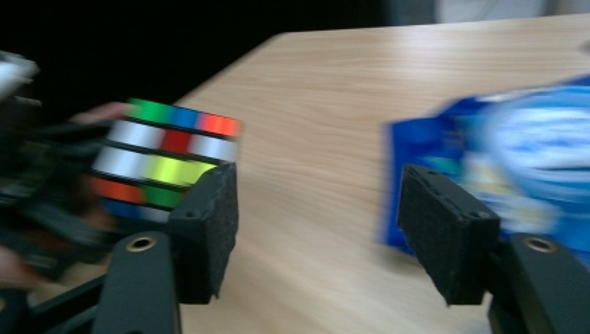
Query: I need the actual distance from the cube at 163,159 to the blue wipes pack at 503,159, not the on-screen one. Answer in cm.
Result: 20.1
Query: I need the actual distance from the point at 482,235 to the point at 433,242, not the on-screen one. Answer in cm.
Result: 1.4
Query: I need the actual distance from the point at 34,235 to the point at 383,38, not the on-screen one. Answer in cm.
Result: 49.4
Query: I need the actual distance from the point at 365,228 to the point at 205,266, not the on-screen one. Answer in cm.
Result: 17.7
Query: So how far away from us is the cube at 163,159 in this picture? Answer in cm.
Result: 17.1
Query: Give me the depth of the blue wipes pack at 503,159. Answer in cm.
Result: 18.2
Query: Let me know the depth of the point at 383,38. Answer in cm.
Result: 48.5
